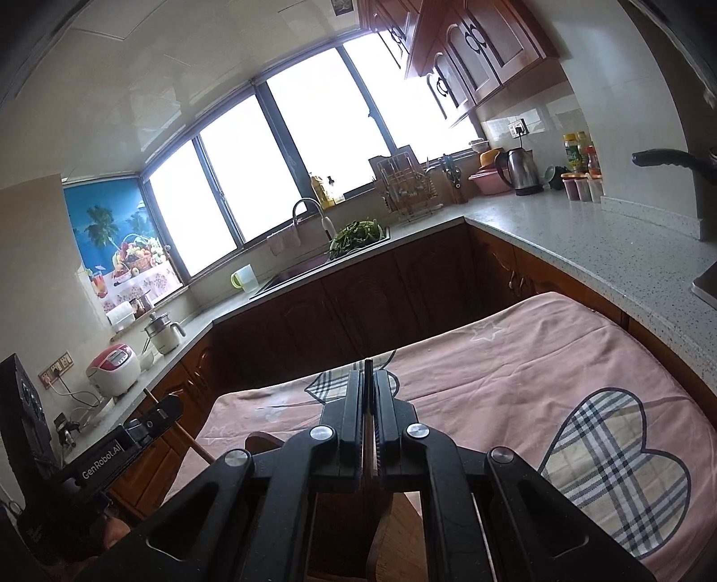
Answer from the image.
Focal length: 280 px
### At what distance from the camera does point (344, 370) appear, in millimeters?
515 mm.

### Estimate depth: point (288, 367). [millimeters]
1486 mm.

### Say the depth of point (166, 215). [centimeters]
188.9 cm.

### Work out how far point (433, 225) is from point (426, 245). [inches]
3.5 in.

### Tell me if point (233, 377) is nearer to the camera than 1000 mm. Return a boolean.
False

